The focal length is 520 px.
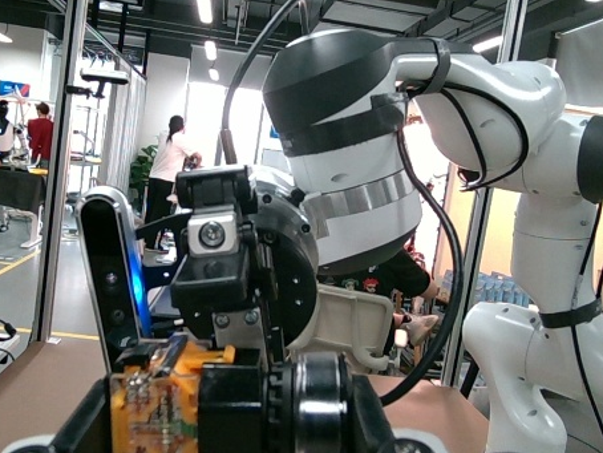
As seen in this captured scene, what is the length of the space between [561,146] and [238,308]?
1.763ft

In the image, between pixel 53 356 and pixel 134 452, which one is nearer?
pixel 134 452

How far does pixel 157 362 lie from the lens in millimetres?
144

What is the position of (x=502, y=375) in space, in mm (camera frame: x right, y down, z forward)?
(326, 241, 870)

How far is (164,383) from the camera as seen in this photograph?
0.137 m

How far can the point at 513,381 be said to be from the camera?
86.3 centimetres

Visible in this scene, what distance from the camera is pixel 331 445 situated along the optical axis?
0.456 ft

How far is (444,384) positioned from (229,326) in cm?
150.2

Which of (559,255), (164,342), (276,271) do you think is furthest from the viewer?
(559,255)

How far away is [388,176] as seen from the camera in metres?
0.403

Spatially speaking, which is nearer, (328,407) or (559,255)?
(328,407)

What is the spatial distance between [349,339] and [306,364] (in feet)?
7.049

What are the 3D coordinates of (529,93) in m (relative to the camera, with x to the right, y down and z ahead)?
(0.246, -0.145, 0.568)

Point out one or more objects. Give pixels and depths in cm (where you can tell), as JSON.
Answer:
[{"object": "silver ring", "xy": [322, 417]}, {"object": "orange block", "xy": [157, 412], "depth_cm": 13.6}]

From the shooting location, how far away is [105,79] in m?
1.312

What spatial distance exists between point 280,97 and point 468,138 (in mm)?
278

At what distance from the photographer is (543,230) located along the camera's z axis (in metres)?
0.748

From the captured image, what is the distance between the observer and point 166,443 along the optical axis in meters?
0.137
